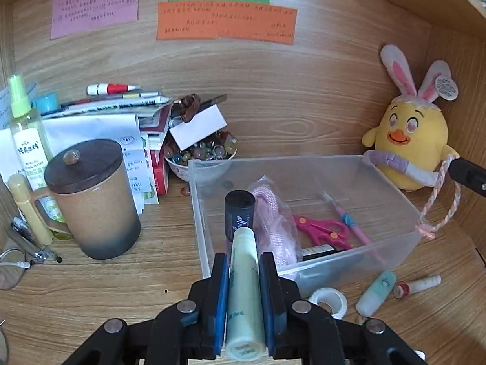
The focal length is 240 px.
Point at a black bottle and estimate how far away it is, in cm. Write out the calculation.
Pixel: (240, 213)
Opposite edges: (225, 215), (253, 215)
Apparent size = 253 - 225 = 28 px
True size: about 2.4 cm
Distance from the camera = focal length * true size / apparent size = 240 * 2.4 / 28 = 20.6 cm
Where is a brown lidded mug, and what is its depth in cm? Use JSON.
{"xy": [92, 197], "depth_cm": 19.1}
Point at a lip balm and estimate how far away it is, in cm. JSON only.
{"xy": [418, 286], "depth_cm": 22.8}
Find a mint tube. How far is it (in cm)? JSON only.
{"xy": [375, 294], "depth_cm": 22.2}
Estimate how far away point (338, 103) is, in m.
0.407
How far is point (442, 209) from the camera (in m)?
0.371
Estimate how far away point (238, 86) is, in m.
0.357
